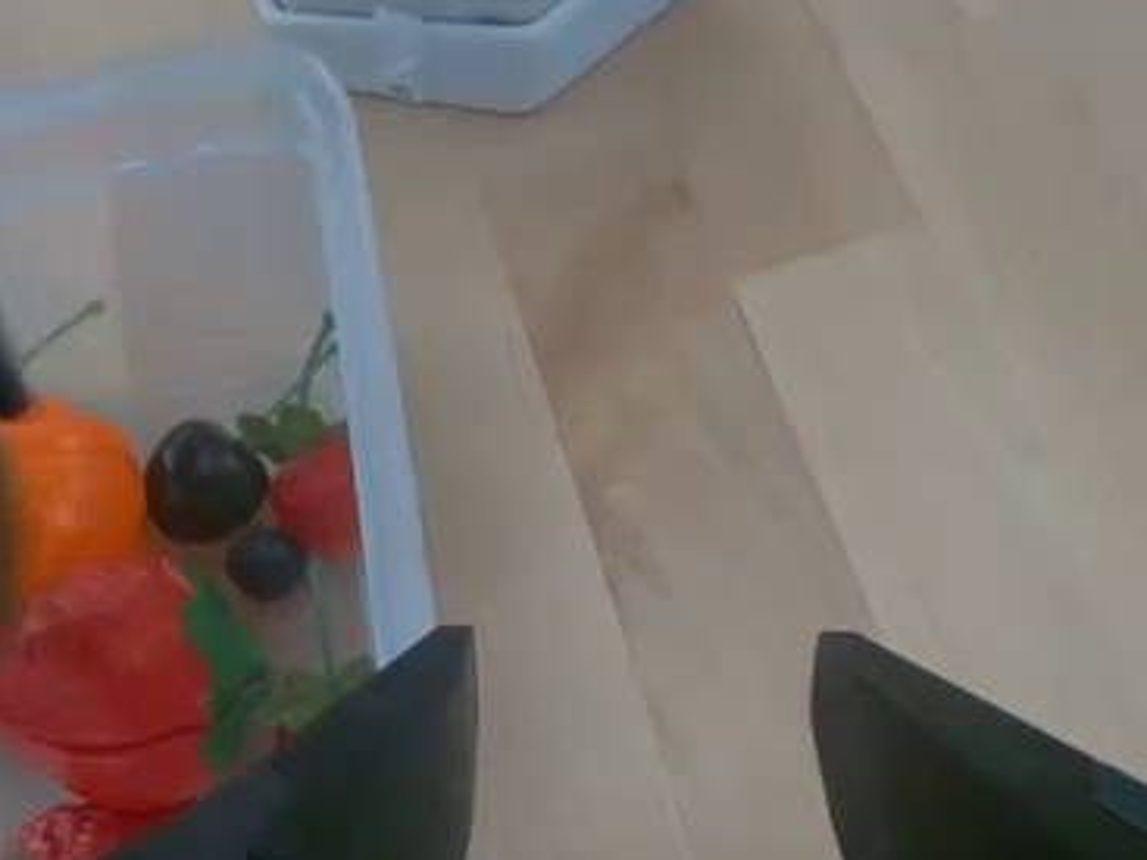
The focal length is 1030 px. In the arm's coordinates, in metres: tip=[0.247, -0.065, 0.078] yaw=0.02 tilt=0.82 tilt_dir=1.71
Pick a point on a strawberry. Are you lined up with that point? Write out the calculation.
Strawberry: pixel (314, 501)
Going straight down, the gripper lands at: (661, 847)
Offset right in the picture ~ -0.064 m
Offset up in the picture ~ 0.061 m
Picture right, in the arm's axes = (cos(yaw), sin(yaw)) = (cos(0.02), sin(0.02)) = (1.000, 0.020)
Picture up, in the arm's axes = (-sin(yaw), cos(yaw)) = (-0.020, 1.000)
Move = offset right * picture right + offset up * picture up = -0.064 * (1.000, 0.020) + 0.061 * (-0.020, 1.000) = (-0.065, 0.060) m
Target = tip + move = (0.247, -0.065) + (-0.065, 0.060) = (0.182, -0.005) m
Distance to move = sqrt((-0.065)**2 + 0.060**2) = 0.088 m
Lined up (within 0.02 m)? 0.088 >= 0.02, so no
